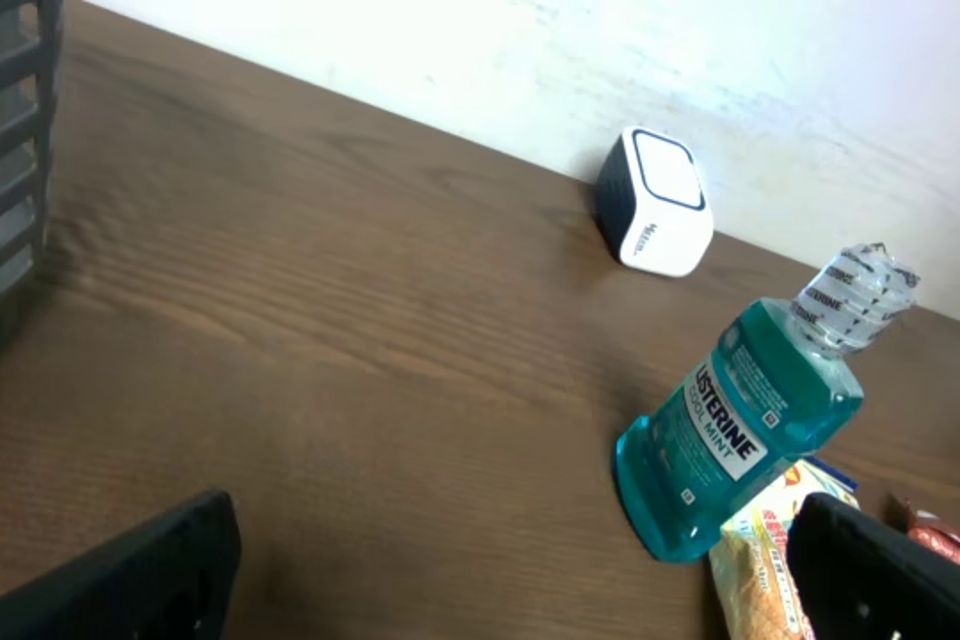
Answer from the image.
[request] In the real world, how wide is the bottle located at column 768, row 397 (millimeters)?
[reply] 61
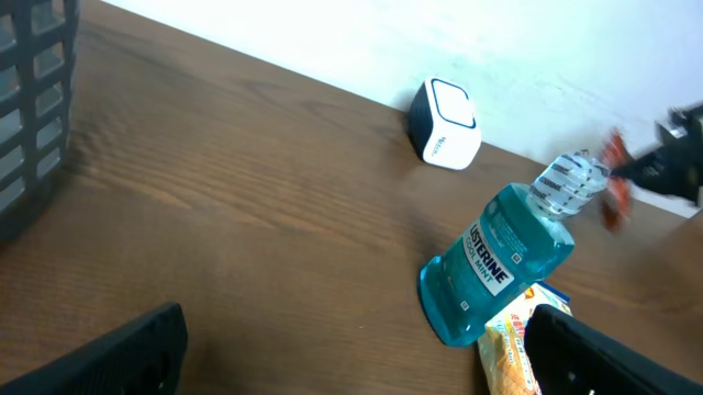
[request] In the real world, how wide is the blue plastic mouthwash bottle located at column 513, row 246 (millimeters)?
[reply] 61
